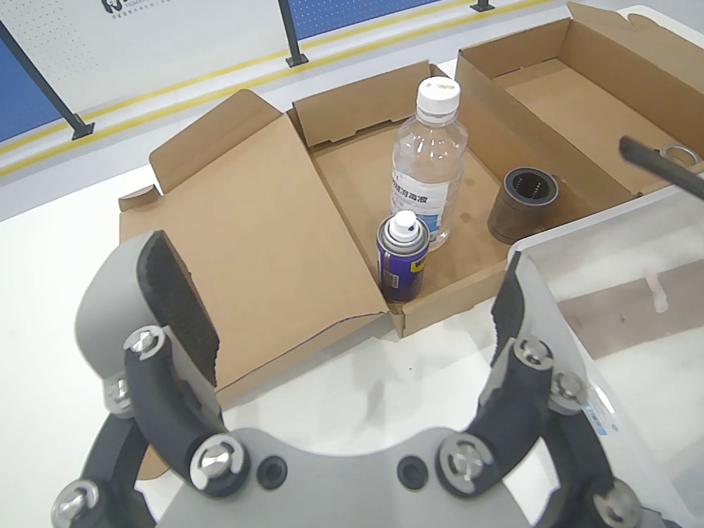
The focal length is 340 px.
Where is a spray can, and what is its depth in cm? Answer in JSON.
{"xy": [403, 237], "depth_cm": 26.5}
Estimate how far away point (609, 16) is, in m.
0.555
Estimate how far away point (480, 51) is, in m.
0.491
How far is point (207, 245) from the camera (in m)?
0.381
